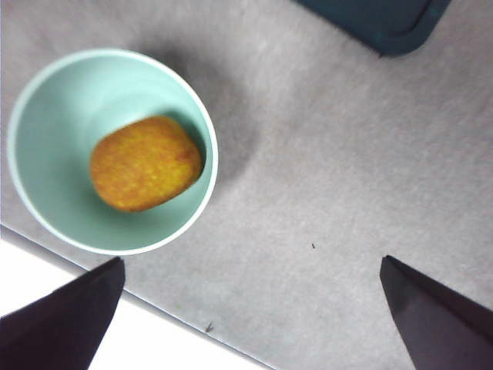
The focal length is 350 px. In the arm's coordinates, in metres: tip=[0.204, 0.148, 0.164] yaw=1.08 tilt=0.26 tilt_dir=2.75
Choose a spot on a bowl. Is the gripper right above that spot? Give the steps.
Bowl: at (46, 116)
Spot straight below the gripper: (257, 202)
Offset right in the image ≈ -0.133 m
Offset up in the image ≈ 0.058 m
Image right, in the arm's axes = (cos(yaw), sin(yaw)) = (cos(1.08), sin(1.08)) = (0.471, 0.882)
Image up, in the arm's axes = (-sin(yaw), cos(yaw)) = (-0.882, 0.471)
Move = offset right · image right + offset up · image up = -0.133 · (0.471, 0.882) + 0.058 · (-0.882, 0.471) = (-0.114, -0.090) m
Target = tip + move = (0.204, 0.148) + (-0.114, -0.090) = (0.090, 0.058) m
Distance to move = √((-0.114)² + (-0.090)²) = 0.145 m
Lined up (within 0.02 m)? 0.145 ≥ 0.02, so no
